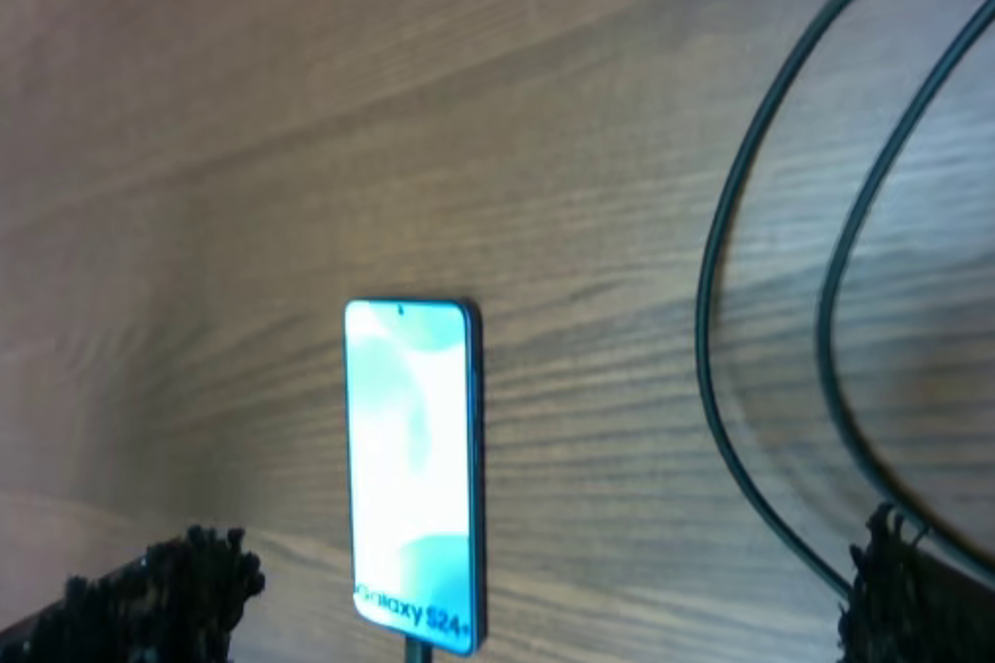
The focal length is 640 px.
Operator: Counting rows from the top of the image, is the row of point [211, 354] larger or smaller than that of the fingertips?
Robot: Smaller
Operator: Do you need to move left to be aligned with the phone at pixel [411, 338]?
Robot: Yes
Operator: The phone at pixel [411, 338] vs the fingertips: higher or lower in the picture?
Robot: Higher
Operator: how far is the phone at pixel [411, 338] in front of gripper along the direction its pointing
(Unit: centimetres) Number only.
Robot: 18.2
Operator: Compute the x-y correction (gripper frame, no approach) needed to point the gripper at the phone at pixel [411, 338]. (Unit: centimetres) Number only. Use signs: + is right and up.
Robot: -6.3, -4.8
